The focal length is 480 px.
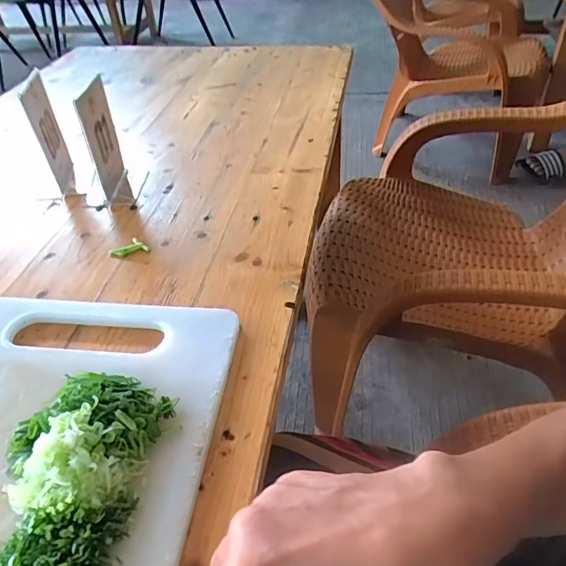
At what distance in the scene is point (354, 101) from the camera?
221.9 cm

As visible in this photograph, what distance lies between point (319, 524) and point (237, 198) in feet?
1.356

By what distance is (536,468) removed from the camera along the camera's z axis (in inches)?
8.95

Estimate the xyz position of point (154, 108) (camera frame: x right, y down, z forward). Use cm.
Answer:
(-19.7, -26.6, 73.7)

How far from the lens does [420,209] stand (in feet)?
3.394

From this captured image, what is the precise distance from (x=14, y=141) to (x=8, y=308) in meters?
0.389

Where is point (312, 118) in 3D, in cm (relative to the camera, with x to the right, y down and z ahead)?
(4.2, -23.6, 69.1)

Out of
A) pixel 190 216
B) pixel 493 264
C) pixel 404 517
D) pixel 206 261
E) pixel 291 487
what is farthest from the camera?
pixel 493 264

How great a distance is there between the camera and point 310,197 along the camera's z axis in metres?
0.544

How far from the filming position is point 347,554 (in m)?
0.182

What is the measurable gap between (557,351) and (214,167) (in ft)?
1.968

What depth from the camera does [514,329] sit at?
815 mm

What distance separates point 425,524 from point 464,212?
0.947 m

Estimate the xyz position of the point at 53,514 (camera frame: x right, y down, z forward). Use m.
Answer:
(-0.128, 0.128, 0.268)

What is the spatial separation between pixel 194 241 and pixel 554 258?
74.2 centimetres

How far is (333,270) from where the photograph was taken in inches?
33.74

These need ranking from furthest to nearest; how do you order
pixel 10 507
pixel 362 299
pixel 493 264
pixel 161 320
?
pixel 493 264
pixel 362 299
pixel 161 320
pixel 10 507

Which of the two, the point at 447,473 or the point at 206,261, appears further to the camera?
the point at 206,261

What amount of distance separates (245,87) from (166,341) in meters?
0.544

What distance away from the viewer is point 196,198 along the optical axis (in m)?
0.563

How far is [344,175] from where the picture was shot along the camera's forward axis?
1.811 m

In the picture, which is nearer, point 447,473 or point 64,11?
point 447,473

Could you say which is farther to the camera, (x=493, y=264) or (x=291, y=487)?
(x=493, y=264)
